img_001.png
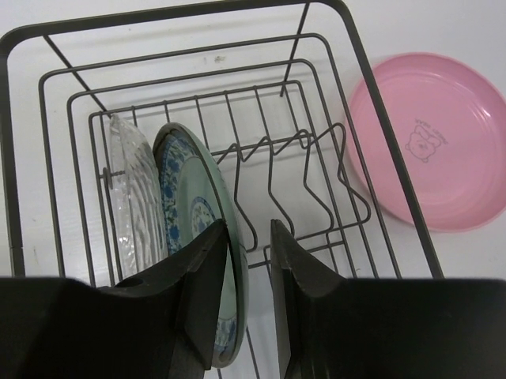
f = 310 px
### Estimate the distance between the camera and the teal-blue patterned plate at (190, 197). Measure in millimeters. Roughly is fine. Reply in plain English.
201 mm, roughly.

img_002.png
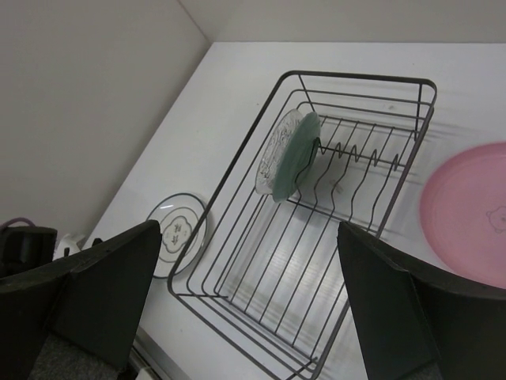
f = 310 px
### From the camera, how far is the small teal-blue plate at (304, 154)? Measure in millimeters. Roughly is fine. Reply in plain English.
456 mm or so.

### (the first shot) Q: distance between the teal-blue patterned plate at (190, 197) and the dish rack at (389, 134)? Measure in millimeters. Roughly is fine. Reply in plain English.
The distance is about 144 mm.

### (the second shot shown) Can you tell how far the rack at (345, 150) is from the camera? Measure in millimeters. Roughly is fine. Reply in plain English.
Around 535 mm.

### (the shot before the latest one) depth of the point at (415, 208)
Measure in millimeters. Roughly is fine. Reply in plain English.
The camera is 209 mm from the point at (415, 208).

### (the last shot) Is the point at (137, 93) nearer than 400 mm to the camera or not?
no

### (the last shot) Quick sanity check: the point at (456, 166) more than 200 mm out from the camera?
yes

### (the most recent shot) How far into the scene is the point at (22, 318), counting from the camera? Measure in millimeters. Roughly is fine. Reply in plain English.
That's 64 mm.

